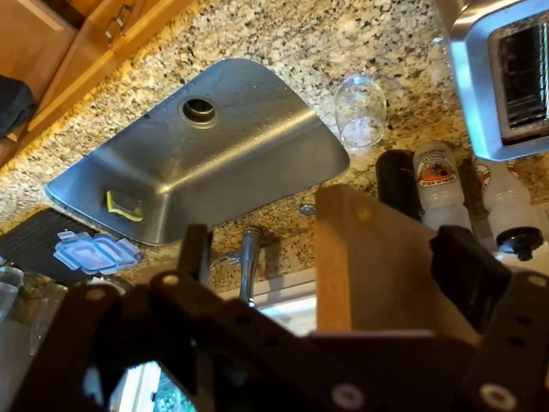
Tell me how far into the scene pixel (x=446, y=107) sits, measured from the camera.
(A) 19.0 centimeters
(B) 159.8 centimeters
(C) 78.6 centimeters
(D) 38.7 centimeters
(C)

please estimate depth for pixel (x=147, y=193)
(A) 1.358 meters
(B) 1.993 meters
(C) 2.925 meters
(A)

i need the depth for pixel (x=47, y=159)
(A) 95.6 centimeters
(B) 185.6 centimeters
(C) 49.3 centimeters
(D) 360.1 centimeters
(A)

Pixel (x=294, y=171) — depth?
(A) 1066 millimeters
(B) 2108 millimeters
(A)

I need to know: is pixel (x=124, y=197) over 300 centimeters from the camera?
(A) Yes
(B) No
(B)

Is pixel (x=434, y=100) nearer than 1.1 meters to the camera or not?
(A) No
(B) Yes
(B)

